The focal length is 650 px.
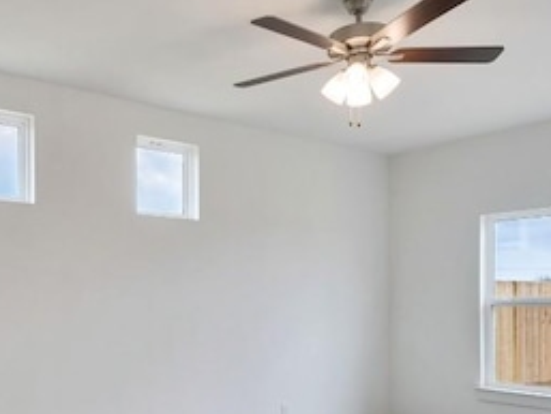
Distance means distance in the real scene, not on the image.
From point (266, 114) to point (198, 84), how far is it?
893mm

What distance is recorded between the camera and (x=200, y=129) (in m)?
5.11

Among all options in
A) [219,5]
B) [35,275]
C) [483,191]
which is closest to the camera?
[219,5]

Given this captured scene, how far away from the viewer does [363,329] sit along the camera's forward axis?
6248 mm

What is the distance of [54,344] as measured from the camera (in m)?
4.00

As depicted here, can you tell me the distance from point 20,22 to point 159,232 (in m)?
1.89

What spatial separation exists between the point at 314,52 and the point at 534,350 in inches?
129

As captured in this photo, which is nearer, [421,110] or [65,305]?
[65,305]

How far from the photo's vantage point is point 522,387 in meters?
5.68

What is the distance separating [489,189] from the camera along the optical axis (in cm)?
595

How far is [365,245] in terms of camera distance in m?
6.39

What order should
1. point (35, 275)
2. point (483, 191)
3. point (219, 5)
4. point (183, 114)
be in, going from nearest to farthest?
point (219, 5) < point (35, 275) < point (183, 114) < point (483, 191)

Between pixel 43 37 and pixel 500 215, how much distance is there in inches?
160

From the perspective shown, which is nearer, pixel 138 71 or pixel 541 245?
pixel 138 71

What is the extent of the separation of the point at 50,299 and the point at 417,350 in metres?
3.62

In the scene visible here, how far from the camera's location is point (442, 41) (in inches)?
153

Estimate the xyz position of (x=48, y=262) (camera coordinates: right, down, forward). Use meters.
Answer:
(-1.47, 0.36, 4.05)

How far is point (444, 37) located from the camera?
3.83 metres

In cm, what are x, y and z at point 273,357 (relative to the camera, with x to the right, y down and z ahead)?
(-3, 125, 540)

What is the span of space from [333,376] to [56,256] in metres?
2.89

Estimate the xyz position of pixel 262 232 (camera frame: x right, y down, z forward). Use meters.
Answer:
(-0.13, 0.22, 5.48)

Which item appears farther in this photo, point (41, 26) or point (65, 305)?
point (65, 305)

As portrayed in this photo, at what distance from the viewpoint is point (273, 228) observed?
5568 mm
